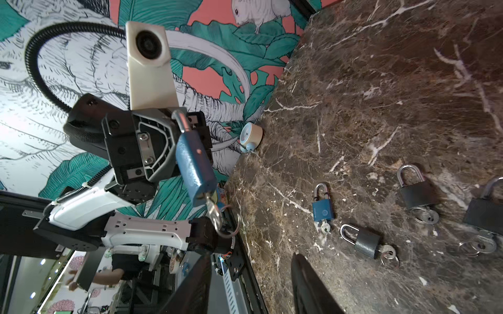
If the black padlock at <418, 193> were spun around to face directly away from the blue padlock at <322, 205>, which side of the picture would it be facing, right or left?
=> Right.
If the only one of the blue padlock at <322, 205> and the black padlock at <418, 193> left unmoved is the one nearest the lens, is the black padlock at <418, 193> left unmoved?
=> Yes.
If the blue padlock at <322, 205> switched sides relative to the gripper, would it end up on the camera's left?
=> Yes.
